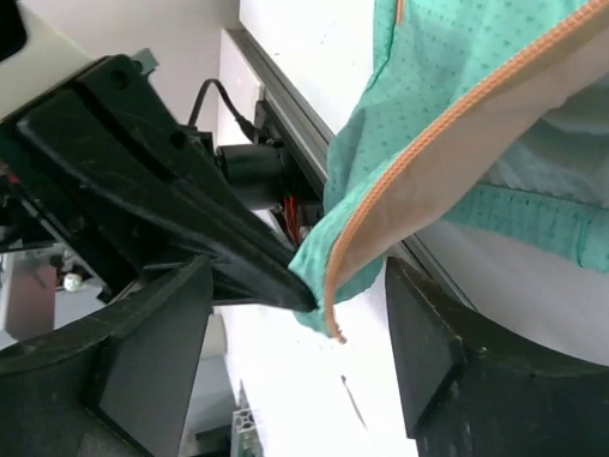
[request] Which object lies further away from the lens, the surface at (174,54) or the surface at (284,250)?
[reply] the surface at (174,54)
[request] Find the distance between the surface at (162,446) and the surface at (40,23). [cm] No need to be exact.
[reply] 16 cm
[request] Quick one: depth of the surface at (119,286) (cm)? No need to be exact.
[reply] 21 cm
